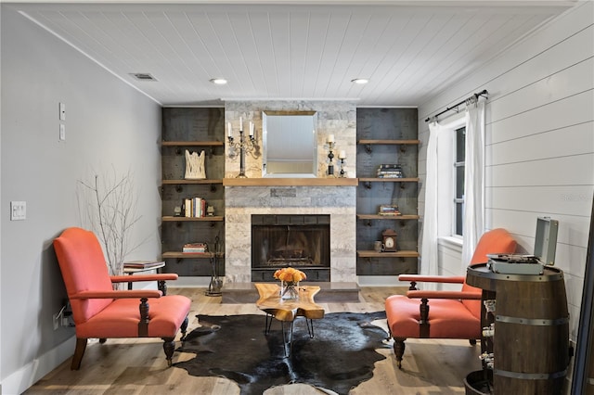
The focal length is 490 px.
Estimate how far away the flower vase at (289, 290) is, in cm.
420.9
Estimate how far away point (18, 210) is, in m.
3.15
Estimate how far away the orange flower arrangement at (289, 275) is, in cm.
409.8
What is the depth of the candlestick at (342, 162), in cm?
637.9
